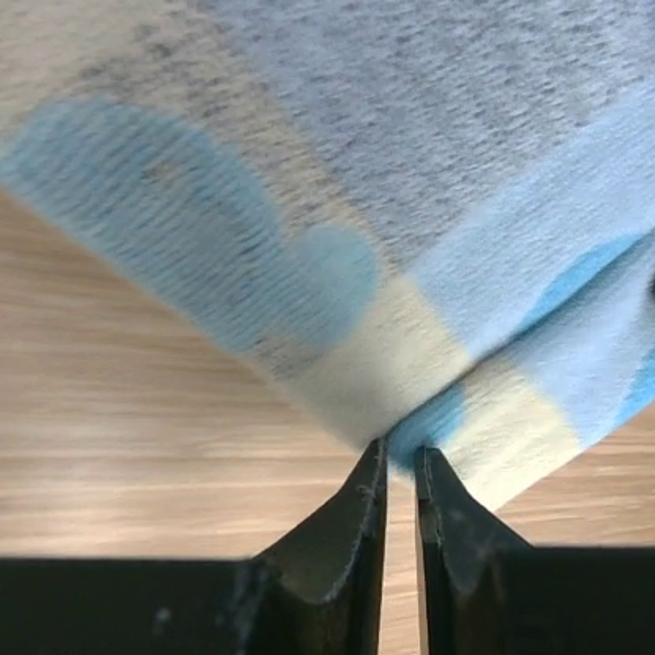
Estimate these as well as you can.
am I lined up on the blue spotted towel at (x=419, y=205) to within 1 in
no
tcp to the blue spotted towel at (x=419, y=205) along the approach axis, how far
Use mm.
16
